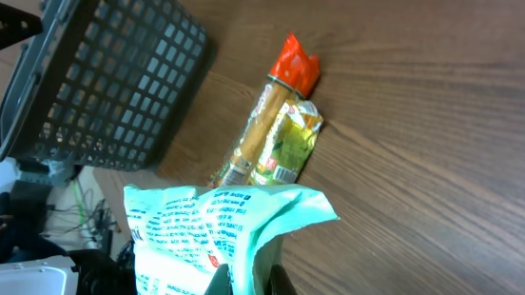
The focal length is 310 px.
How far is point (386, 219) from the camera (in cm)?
34.1
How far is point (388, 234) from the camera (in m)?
0.335
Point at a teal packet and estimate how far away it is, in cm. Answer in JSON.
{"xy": [202, 227], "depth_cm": 10.7}
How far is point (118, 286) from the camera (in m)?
0.472
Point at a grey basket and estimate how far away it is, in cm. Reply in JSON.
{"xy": [105, 72], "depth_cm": 52.6}
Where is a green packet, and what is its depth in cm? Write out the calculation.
Location: (297, 125)
Edge pixels: (267, 136), (308, 156)
Apparent size = sqrt((308 - 267)^2 + (156 - 136)^2) = 46 px
True size ≈ 6.5 cm
Depth = focal length * true size / apparent size = 310 * 6.5 / 46 = 43.8 cm
